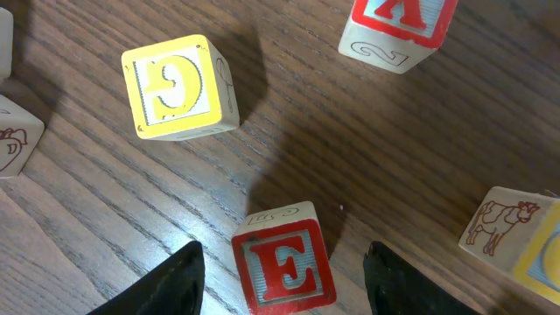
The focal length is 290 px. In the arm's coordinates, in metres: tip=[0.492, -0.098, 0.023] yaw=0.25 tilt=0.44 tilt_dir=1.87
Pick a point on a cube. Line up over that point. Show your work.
Cube: pixel (276, 241)
Where the gripper would land: (279, 258)
Offset right in the picture ≈ -0.001 m
Offset up in the picture ≈ 0.007 m
Picture right, in the arm's axes = (cos(yaw), sin(yaw)) = (cos(0.25), sin(0.25)) = (0.969, 0.247)
Picture up, in the arm's axes = (-sin(yaw), cos(yaw)) = (-0.247, 0.969)
Move = offset right * picture right + offset up * picture up = -0.001 * (0.969, 0.247) + 0.007 * (-0.247, 0.969) = (-0.003, 0.007) m
New position = tip + move = (0.492, -0.098) + (-0.003, 0.007) = (0.489, -0.091) m
Length of the move = sqrt((-0.003)^2 + 0.007^2) = 0.008 m
Already lined up (within 0.02 m)? 0.008 < 0.02, so yes
